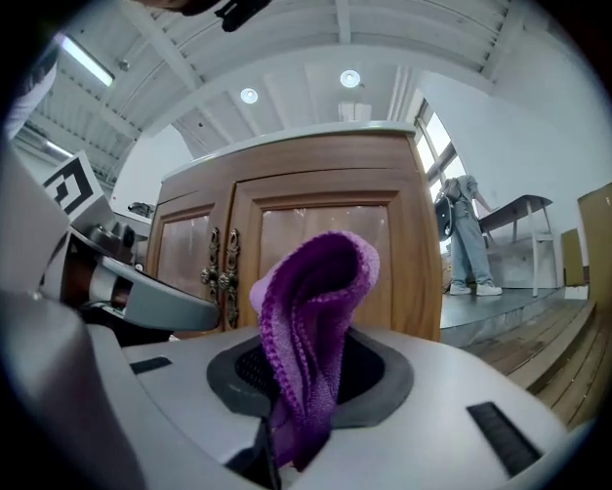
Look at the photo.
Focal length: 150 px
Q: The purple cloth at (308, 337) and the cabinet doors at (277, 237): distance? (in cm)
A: 14.4 cm
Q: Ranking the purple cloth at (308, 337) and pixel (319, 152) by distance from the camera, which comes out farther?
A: pixel (319, 152)
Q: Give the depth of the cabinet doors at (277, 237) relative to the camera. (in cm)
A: 19.6 cm
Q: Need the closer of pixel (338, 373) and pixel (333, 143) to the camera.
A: pixel (338, 373)
